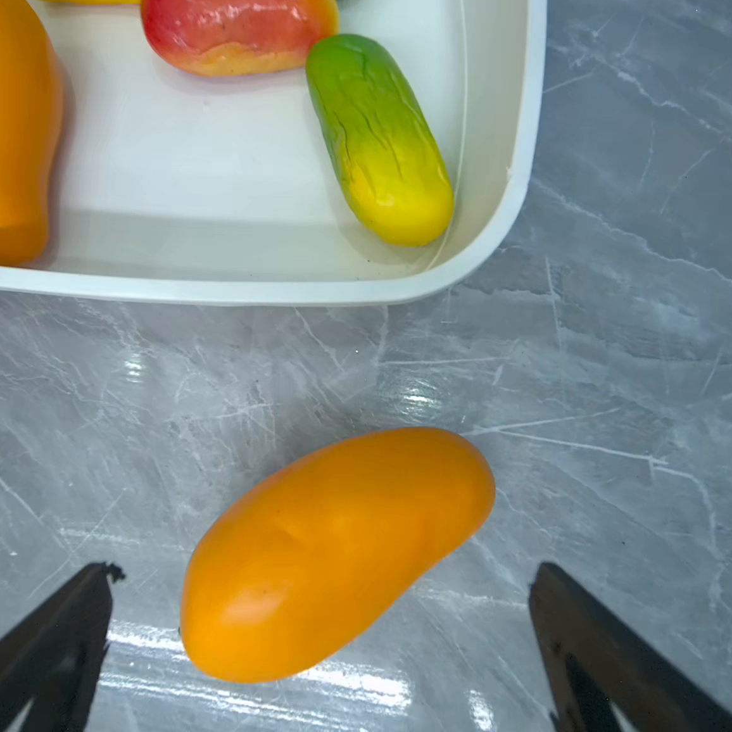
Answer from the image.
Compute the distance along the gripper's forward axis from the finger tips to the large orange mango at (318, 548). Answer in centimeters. About 5.7 centimeters.
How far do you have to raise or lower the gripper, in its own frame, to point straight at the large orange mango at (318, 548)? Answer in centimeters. 5.8 centimeters down.
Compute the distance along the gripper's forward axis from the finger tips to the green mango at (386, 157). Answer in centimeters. About 16.9 centimeters.
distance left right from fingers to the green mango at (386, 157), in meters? 0.031 meters right.
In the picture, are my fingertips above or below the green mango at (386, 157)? Below.
